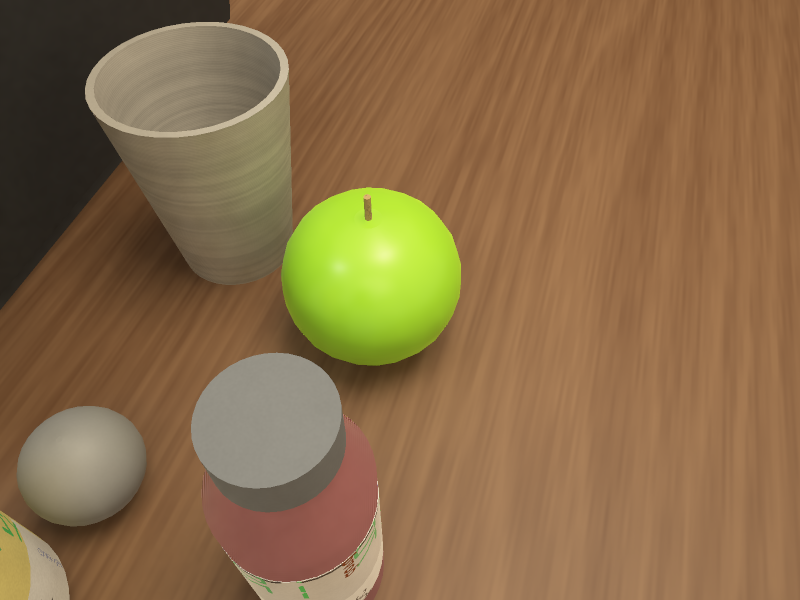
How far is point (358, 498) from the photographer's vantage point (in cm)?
14.4

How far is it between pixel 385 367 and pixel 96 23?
193 millimetres

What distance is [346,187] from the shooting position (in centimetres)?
32.3

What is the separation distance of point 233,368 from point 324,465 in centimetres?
2.9

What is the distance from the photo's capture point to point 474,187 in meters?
0.32

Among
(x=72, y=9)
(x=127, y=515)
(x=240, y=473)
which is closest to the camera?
(x=240, y=473)

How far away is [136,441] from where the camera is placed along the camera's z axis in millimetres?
212

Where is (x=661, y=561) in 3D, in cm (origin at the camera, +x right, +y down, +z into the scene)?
(8.7, 8.7, 21.2)

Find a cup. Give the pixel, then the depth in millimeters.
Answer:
(211, 168), 222 millimeters

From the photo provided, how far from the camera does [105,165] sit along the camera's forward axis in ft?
1.05

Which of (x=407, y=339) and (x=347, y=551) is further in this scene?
(x=407, y=339)

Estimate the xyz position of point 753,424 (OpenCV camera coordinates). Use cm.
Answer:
(13.5, 4.7, 24.2)

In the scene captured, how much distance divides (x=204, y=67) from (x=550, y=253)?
0.561ft

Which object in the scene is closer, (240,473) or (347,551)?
(240,473)

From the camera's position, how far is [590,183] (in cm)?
32.4

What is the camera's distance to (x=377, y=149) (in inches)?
13.43

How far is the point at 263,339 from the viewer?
0.27 metres

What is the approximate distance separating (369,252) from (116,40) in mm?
177
